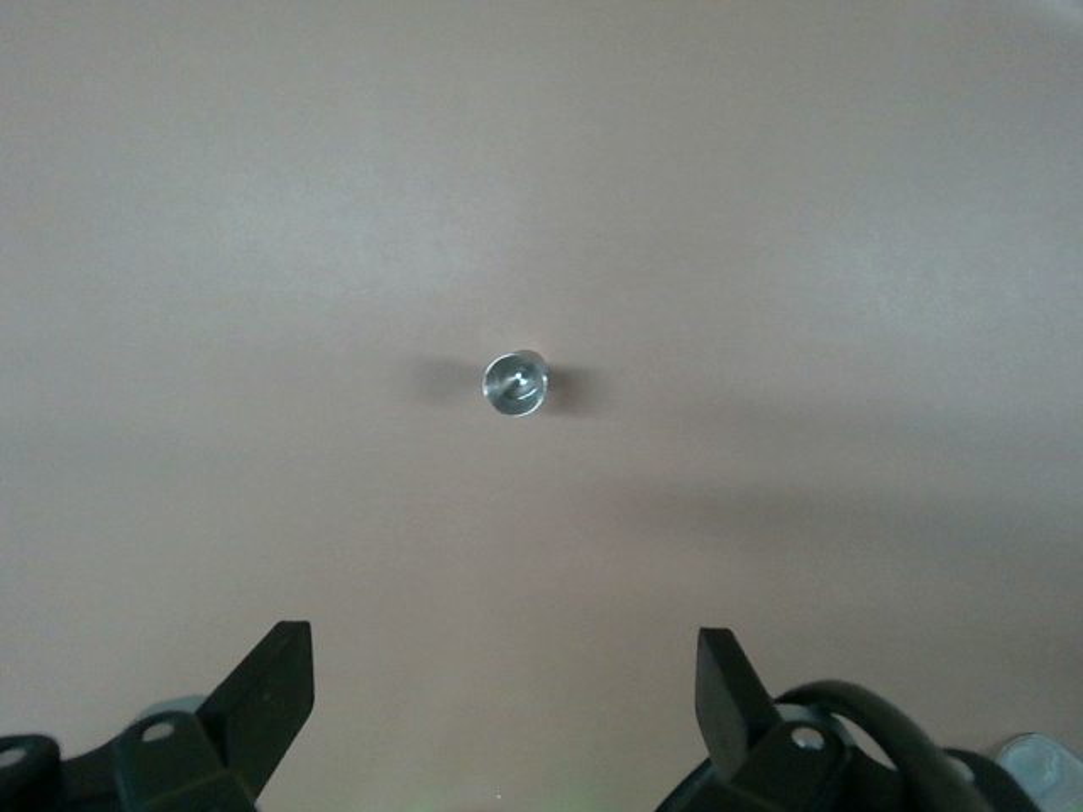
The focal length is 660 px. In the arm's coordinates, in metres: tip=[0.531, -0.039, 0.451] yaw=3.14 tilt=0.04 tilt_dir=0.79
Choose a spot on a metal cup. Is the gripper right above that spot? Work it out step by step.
Metal cup: at (515, 379)
Spot straight below the gripper: (549, 422)
Offset right in the picture: about -0.023 m
Offset up in the picture: about 0.048 m
Picture right, in the arm's axes = (cos(yaw), sin(yaw)) = (cos(3.14), sin(3.14)) = (-1.000, 0.002)
Picture up, in the arm's axes = (-sin(yaw), cos(yaw)) = (-0.002, -1.000)
Move = offset right * picture right + offset up * picture up = -0.023 * (-1.000, 0.002) + 0.048 * (-0.002, -1.000) = (0.023, -0.048) m
Goal = tip + move = (0.531, -0.039) + (0.023, -0.048) = (0.554, -0.087) m
Length of the move = sqrt(0.023^2 + (-0.048)^2) = 0.053 m
Lined up (within 0.02 m)? 0.053 >= 0.02, so no
